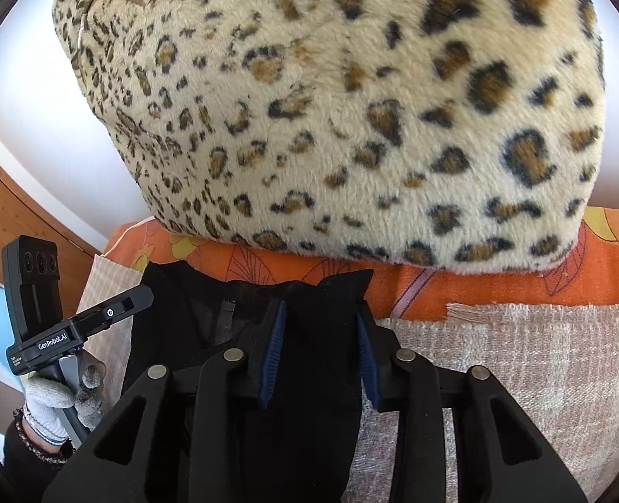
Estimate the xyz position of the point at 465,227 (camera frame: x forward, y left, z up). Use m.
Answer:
(0.087, -0.062, 0.009)

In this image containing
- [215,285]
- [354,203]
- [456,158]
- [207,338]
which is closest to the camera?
[456,158]

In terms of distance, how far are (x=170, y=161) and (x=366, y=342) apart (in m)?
0.175

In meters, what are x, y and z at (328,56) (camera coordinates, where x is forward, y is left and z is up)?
(0.073, -0.006, 0.071)

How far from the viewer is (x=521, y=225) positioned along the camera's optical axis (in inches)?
2.96

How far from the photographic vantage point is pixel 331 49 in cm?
7.0

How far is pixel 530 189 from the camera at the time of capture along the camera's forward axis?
0.065 m

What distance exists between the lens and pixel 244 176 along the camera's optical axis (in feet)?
0.436

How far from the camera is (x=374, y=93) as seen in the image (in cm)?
7.5

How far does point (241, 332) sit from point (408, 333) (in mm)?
94

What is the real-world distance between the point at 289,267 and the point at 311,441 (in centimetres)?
10.5

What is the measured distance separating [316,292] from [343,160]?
0.067 m

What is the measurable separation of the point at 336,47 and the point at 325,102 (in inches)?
0.92

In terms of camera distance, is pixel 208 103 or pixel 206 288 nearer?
pixel 208 103

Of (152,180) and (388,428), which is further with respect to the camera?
(152,180)

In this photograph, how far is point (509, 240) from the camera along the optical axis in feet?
0.266

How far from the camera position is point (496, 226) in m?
0.081

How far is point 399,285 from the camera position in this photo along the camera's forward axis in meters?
0.124

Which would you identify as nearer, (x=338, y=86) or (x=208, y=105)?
(x=338, y=86)

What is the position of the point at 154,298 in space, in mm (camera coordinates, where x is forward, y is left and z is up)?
(188, 133, -41)

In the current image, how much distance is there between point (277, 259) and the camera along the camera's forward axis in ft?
0.563

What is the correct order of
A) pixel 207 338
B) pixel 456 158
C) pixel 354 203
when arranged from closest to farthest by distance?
pixel 456 158 < pixel 354 203 < pixel 207 338

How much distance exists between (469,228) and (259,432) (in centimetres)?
14.1
